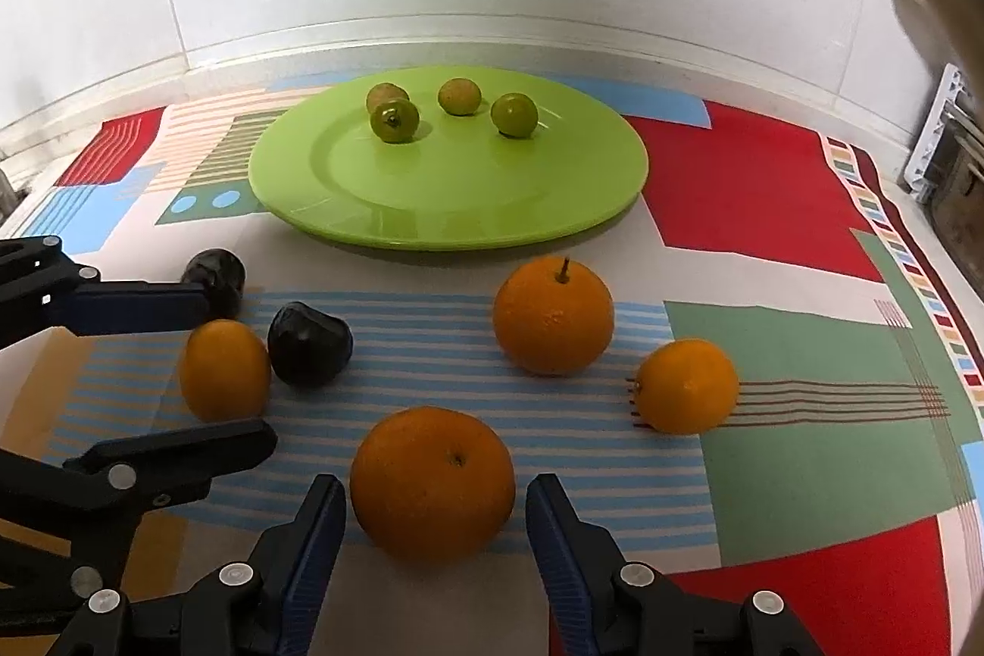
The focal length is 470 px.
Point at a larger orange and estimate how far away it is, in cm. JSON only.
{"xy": [430, 476], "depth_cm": 10.2}
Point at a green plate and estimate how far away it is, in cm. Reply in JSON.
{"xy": [464, 186], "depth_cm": 22.1}
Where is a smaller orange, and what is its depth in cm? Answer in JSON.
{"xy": [224, 360], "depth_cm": 13.2}
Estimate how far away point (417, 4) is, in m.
0.271
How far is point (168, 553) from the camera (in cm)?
12.0
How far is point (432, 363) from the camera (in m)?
0.162
